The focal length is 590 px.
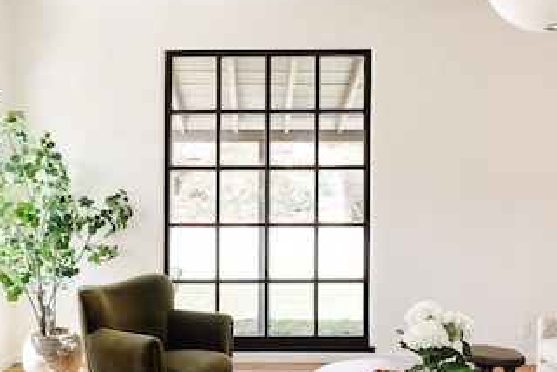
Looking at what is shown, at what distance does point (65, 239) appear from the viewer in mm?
4107

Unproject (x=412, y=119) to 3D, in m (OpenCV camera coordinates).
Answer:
(1.06, -0.53, 4.69)

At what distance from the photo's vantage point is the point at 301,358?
15.4 feet

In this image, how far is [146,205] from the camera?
4.66 m

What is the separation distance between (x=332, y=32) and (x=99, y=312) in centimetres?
278

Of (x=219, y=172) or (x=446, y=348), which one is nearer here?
(x=446, y=348)

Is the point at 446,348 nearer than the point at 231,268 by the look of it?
Yes

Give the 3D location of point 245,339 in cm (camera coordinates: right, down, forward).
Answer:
(-27, 125, 480)

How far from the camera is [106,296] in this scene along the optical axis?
3467mm

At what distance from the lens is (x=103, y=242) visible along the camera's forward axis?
15.2 feet

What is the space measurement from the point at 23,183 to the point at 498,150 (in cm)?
364

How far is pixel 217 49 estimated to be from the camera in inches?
187

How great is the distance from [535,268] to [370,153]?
5.20 ft

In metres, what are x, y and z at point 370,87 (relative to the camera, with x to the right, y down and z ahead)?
(0.74, -0.79, 4.74)

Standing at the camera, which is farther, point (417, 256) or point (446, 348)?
point (417, 256)

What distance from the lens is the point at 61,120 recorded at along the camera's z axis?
4657mm

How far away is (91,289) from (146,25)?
2284 mm

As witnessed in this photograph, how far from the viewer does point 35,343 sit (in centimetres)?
404

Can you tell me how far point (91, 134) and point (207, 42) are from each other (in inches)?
46.8

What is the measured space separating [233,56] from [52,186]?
5.73 feet

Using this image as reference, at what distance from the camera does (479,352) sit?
139 inches
